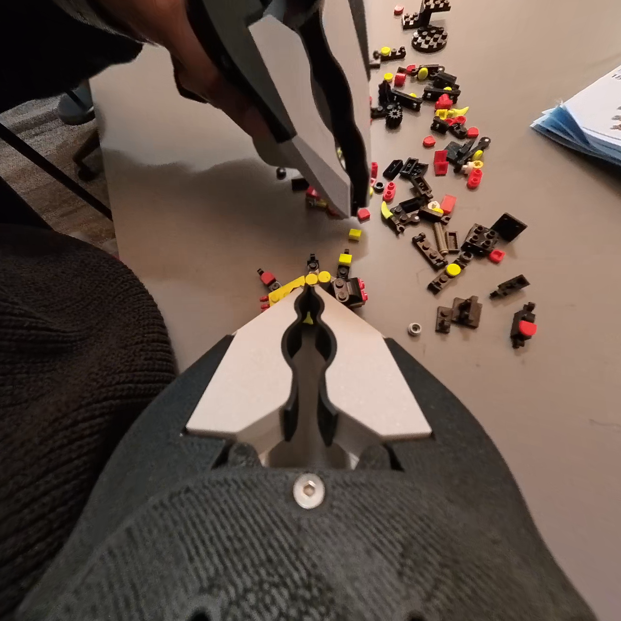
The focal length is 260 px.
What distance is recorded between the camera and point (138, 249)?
20.5 cm

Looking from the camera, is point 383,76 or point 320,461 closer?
point 320,461

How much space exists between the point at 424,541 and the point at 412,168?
221 mm

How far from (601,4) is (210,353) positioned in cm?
44.7

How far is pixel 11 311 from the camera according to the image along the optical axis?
128 mm

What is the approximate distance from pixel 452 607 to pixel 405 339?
13.6cm

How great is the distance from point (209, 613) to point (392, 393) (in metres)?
0.056

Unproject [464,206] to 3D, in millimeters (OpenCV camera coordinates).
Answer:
(112, -76, 190)

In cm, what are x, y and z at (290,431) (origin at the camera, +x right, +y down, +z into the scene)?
(-0.6, 3.6, 7.6)

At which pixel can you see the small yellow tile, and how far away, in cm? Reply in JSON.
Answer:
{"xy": [354, 234], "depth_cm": 18.5}

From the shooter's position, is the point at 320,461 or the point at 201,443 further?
the point at 320,461

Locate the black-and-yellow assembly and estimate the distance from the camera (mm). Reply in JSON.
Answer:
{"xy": [349, 286], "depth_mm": 159}

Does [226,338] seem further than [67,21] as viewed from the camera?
No

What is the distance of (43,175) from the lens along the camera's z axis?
4.010 ft

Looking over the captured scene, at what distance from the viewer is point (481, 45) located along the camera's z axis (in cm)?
23.8

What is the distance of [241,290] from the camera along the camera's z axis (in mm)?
186

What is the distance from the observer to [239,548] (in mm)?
43

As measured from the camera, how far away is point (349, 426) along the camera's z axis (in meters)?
0.068

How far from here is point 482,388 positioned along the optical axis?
15.2cm
